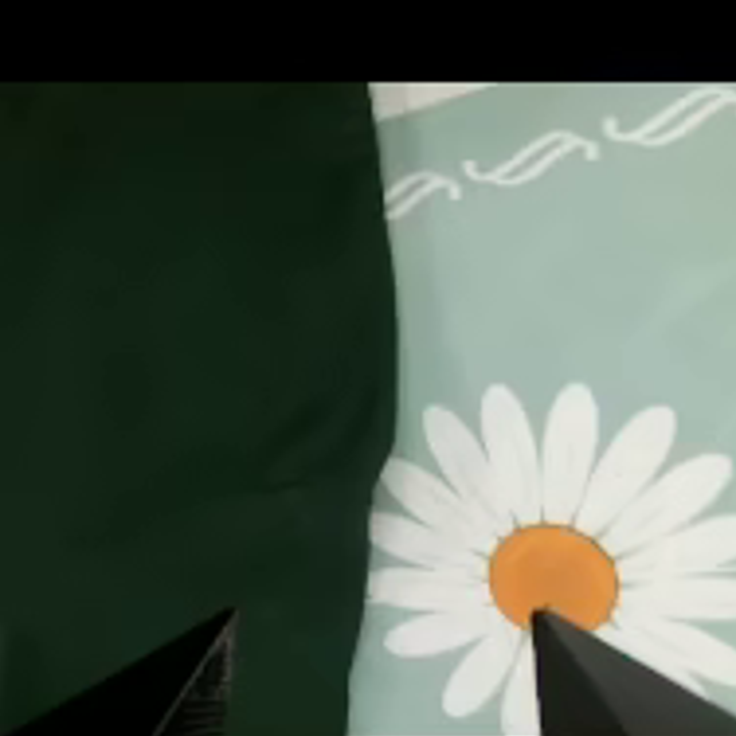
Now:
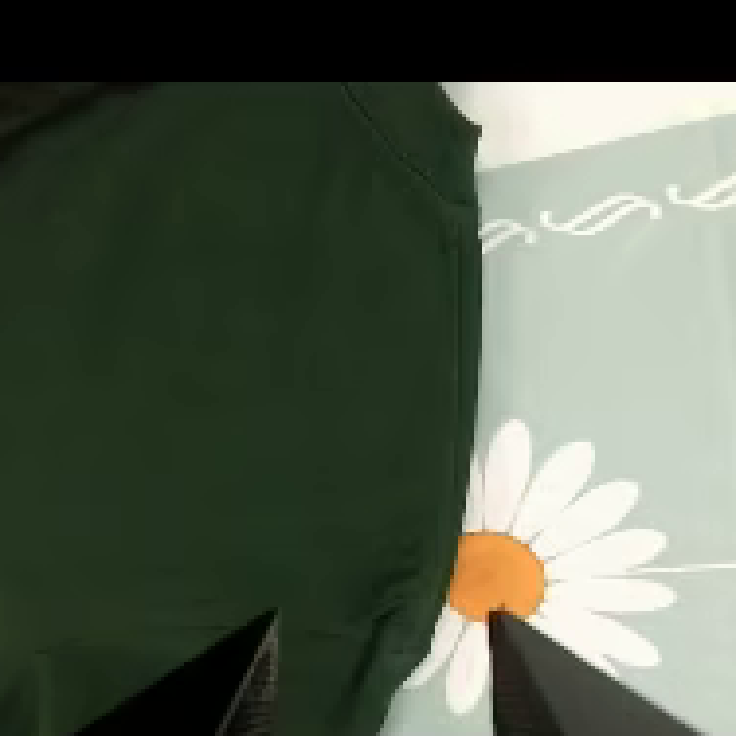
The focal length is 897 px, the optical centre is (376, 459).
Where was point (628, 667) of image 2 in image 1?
[720, 687]
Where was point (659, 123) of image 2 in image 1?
out of view
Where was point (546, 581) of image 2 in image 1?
[618, 582]
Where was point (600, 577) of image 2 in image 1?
[685, 576]
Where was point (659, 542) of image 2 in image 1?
out of view
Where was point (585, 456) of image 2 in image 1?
[664, 426]
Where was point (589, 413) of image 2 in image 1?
[668, 372]
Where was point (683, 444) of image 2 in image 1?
out of view
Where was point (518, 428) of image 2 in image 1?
[581, 395]
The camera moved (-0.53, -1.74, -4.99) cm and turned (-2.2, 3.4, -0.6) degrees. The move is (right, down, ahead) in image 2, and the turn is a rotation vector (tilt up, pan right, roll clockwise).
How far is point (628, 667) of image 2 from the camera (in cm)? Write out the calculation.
Same point in image 1: (720, 687)
Lens distortion: small
With the camera's turn undone = (720, 687) rotated by (2.2, -3.4, 0.6) degrees = (655, 650)
Parallax in x = 655 − 628 = 27 px
Pixels from centre = 655 − 376 = 279 px
Depth = (focal length × move right − pixels from centre × move ahead) ÷ parallax = (897 × (-0.53) − 279 × (-4.99)) ÷ 27 = (-475.41 − (-1392.21)) ÷ 27 = 916.8 ÷ 27 = 34.0 cm
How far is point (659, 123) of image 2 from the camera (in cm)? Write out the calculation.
Same point in image 1: out of view, so can't triangulate
Estimated depth ≈ 26.2 cm
